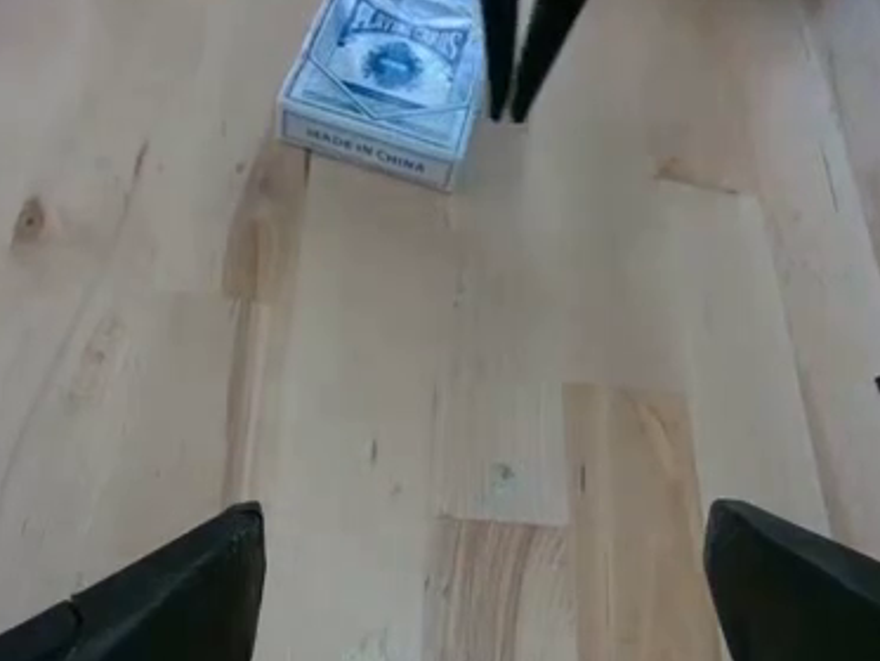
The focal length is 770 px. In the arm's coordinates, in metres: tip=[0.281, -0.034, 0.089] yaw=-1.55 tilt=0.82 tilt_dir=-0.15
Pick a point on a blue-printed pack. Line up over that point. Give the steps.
Blue-printed pack: at (381, 95)
Spot straight below the gripper: (390, 642)
Gap right in the image: about -0.009 m
Gap up in the image: about 0.177 m
Image right, in the arm's axes = (cos(yaw), sin(yaw)) = (cos(-1.55), sin(-1.55)) = (0.021, -1.000)
Image up, in the arm's axes = (-sin(yaw), cos(yaw)) = (1.000, 0.021)
Move = gap right * image right + gap up * image up = -0.009 * (0.021, -1.000) + 0.177 * (1.000, 0.021) = (0.177, 0.013) m
New position = tip + move = (0.281, -0.034) + (0.177, 0.013) = (0.458, -0.021) m
Distance to move = sqrt(0.177^2 + 0.013^2) = 0.177 m
Lined up before moving (within 0.02 m)? 0.177 >= 0.02, so no
